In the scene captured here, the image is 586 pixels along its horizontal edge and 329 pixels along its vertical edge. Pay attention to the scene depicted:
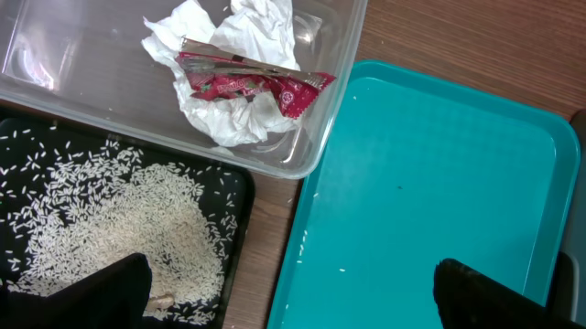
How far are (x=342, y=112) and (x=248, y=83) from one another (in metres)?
0.12

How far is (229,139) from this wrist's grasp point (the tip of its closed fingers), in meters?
0.22

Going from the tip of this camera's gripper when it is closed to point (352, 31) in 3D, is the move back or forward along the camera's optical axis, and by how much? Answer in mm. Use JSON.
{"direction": "forward", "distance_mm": 125}

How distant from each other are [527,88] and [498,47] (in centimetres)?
6.1

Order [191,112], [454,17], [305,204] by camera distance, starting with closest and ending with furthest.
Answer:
1. [191,112]
2. [305,204]
3. [454,17]

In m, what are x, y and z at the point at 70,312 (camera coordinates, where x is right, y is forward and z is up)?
(-0.047, 0.062, -0.031)

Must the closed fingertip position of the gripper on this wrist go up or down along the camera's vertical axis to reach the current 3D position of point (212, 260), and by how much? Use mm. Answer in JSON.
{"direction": "down", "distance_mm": 66}

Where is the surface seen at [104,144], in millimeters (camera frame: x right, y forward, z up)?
(-190, 297, 21)

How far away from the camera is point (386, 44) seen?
0.33m

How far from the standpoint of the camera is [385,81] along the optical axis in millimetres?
329

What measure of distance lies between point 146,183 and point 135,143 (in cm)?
4.2

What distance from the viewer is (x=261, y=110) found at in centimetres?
27.7

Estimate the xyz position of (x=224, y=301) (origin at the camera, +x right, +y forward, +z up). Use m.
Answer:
(-0.072, 0.308, -0.142)

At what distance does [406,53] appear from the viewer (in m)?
0.34

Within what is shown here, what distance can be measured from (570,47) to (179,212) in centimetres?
49.5

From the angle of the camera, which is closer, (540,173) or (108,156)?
(108,156)

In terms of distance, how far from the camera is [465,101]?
337 millimetres

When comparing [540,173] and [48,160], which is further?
[540,173]

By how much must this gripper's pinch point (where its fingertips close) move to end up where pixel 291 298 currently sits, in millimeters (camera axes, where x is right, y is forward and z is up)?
(-2, 224, -110)

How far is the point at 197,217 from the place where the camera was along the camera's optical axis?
30.6 cm

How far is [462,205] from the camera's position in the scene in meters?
0.34

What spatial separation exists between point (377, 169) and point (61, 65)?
13.51 inches

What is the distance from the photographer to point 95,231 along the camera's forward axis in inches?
11.62

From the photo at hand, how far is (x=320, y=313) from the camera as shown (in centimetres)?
32.2

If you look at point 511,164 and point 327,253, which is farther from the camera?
point 511,164

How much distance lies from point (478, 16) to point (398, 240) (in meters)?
0.28

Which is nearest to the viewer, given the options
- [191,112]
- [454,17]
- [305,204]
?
[191,112]
